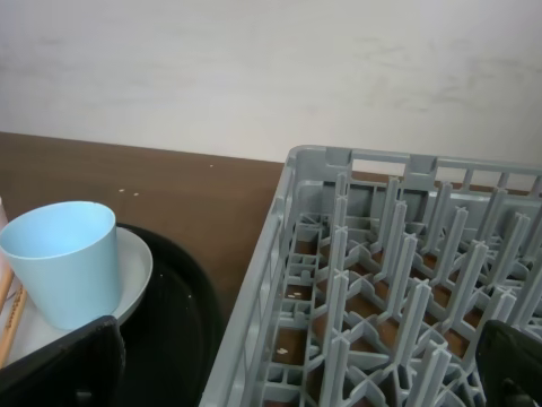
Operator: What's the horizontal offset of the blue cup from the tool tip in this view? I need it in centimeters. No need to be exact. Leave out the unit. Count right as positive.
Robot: -20
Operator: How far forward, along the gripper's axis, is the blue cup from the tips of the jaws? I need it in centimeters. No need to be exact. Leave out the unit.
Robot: 19
